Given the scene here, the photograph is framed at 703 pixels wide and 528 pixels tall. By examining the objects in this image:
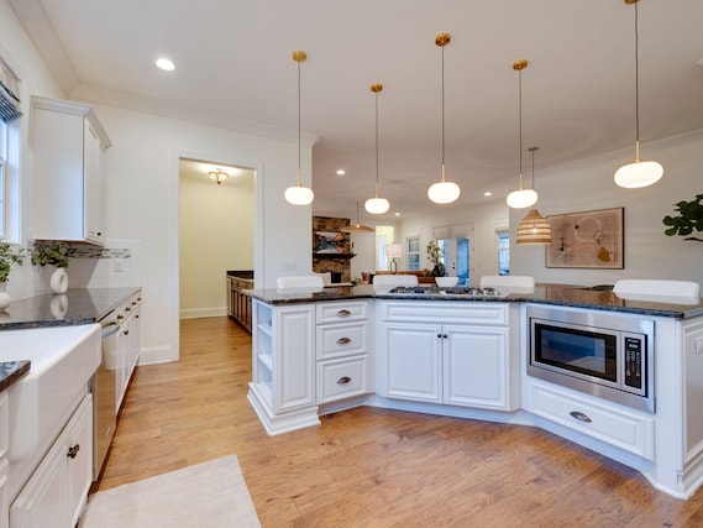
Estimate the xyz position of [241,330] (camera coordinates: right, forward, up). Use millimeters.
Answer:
(-1768, 5271, -1073)

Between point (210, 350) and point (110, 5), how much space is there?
11.1 feet

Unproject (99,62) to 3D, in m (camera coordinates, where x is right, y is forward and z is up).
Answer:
(-2.14, 2.80, 1.71)

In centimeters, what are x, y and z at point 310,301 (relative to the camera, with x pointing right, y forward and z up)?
(-28, 225, -26)

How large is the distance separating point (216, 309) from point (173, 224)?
358cm

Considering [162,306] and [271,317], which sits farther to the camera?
[162,306]

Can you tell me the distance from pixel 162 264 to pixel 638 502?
4.09 m

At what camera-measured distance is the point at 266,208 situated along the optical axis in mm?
4026

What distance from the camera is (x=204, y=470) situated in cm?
177

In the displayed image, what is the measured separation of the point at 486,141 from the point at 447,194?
90.4 inches

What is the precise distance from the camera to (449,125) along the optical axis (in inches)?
155

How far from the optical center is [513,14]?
2.18 meters

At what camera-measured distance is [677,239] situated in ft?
13.9

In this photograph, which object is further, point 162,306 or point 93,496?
point 162,306

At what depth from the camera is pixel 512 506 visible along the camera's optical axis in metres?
1.50

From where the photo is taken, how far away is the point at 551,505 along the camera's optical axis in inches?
59.4

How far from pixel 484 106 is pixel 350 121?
1492mm

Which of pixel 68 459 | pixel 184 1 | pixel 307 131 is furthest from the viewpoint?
pixel 307 131

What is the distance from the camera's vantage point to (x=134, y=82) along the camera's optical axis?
3.08 meters

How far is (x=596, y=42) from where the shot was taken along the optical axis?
2441 mm

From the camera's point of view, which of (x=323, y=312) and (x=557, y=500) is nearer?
(x=557, y=500)

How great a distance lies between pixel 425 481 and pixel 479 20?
2.90 meters

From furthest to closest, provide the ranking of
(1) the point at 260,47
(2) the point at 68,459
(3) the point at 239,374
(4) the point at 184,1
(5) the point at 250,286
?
(5) the point at 250,286, (3) the point at 239,374, (1) the point at 260,47, (4) the point at 184,1, (2) the point at 68,459
